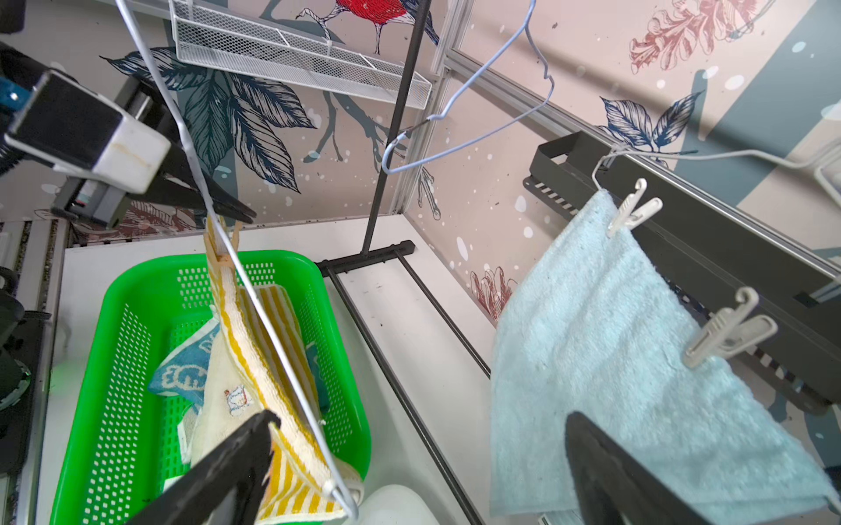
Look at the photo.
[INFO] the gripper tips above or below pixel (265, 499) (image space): above
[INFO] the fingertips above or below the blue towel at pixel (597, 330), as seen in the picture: below
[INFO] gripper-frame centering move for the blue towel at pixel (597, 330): 19 cm right, 12 cm down
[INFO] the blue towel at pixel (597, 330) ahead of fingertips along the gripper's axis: 19 cm
